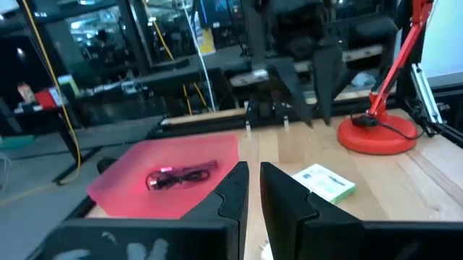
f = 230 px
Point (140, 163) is 2.0cm above the table.
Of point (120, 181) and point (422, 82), point (120, 181) is lower.
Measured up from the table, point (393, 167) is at 0.0cm.
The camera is 27.8cm above the table.
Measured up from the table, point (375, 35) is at 24.1cm.
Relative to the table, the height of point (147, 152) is 3.5cm.
